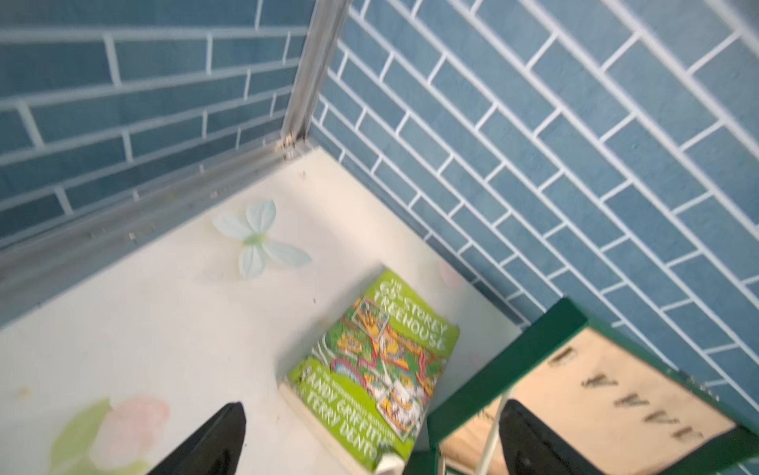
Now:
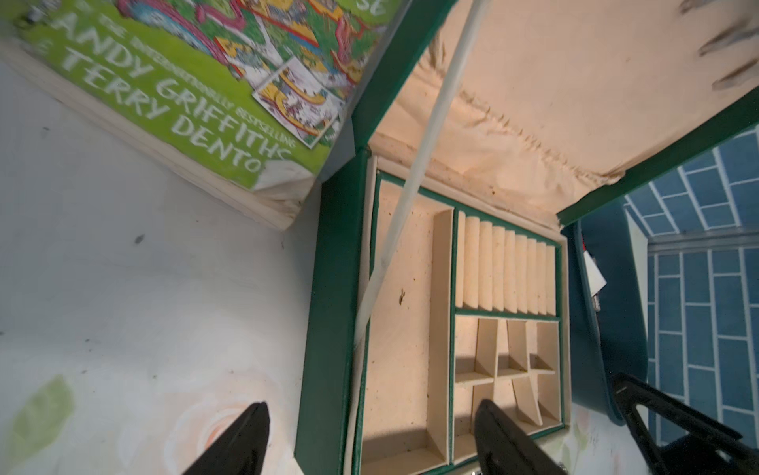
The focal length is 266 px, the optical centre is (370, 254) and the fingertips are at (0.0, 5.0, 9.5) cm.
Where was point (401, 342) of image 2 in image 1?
out of view
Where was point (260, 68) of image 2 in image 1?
[381, 389]
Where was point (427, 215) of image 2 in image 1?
out of view
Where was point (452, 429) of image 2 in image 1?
out of view
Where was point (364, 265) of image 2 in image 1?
out of view
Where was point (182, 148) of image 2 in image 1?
[343, 444]
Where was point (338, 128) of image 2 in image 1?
[419, 427]
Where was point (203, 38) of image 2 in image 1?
[358, 376]
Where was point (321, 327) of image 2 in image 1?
out of view
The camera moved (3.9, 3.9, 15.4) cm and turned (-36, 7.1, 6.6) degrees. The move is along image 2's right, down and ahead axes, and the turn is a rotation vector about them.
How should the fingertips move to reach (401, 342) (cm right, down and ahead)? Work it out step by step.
In image 1: out of view, so can't triangulate
Depth by eye ≈ 16.3 cm
Right of the camera ≈ 1.9 cm
Down from the camera ≈ 5.1 cm
Offset = (right, down, depth) - fingertips = (1.9, 5.1, 16.3) - (0.0, 5.0, 9.5) = (1.9, 0.1, 6.8) cm
Between the fingers? no
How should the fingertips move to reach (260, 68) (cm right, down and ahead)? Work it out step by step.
In image 1: (381, 389)
Lens distortion: small, but non-square pixels can throw off triangulation
Depth by eye ≈ 14.5 cm
Right of the camera ≈ -6.0 cm
Down from the camera ≈ -9.5 cm
Offset = (right, down, depth) - fingertips = (-6.0, -9.5, 14.5) - (0.0, 5.0, 9.5) = (-6.0, -14.5, 5.0) cm
Between the fingers? no
